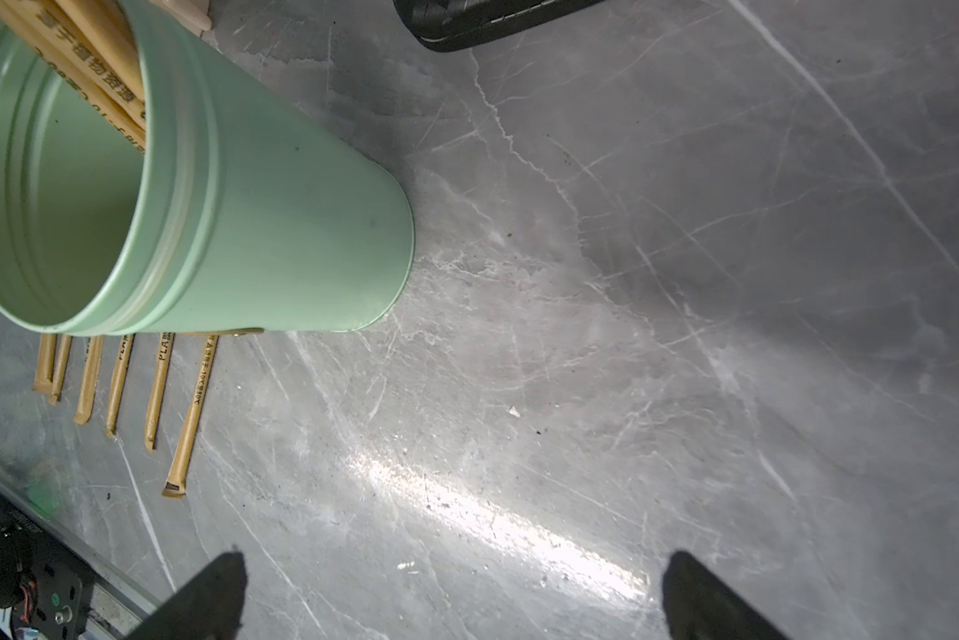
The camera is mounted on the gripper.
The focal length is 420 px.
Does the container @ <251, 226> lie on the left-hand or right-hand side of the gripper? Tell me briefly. Left, no doubt.
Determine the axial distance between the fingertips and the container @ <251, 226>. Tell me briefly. 8.1 cm along the approach axis.
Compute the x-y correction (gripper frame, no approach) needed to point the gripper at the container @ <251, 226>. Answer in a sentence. It's 6.6 cm to the left and 5.4 cm up in the gripper's frame.
